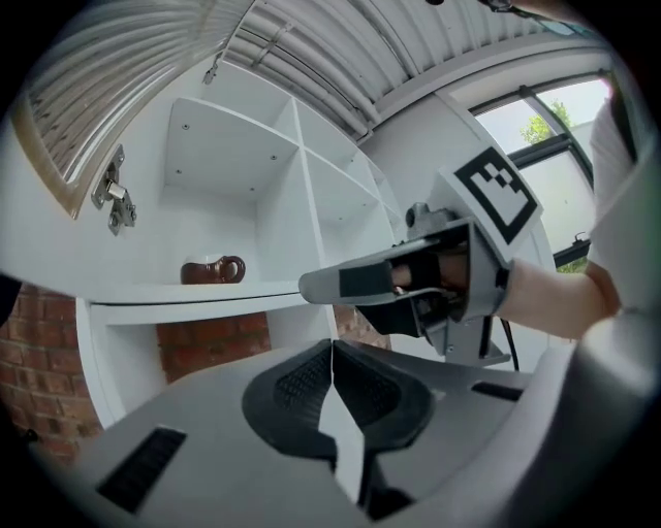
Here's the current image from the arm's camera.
Q1. The shelf @ 187,300 to the cup @ 214,271, how far?
A1. 11 cm

Q2. Check: the shelf @ 187,300 nearer than 25 cm to camera?
A2. Yep

Q3. Is point 377,155 further away from the camera than the cup @ 214,271?
A3. Yep

Q4. What's the depth to point 339,309?
A4. 70 cm

Q5. How far is point 317,213 located from point 191,227?
A5. 44 cm

Q6. Where along the depth axis is point 308,274, counting from the camera?
A6. 12 cm

Q7. How far back from the lens is point 296,282?
A7. 21 cm

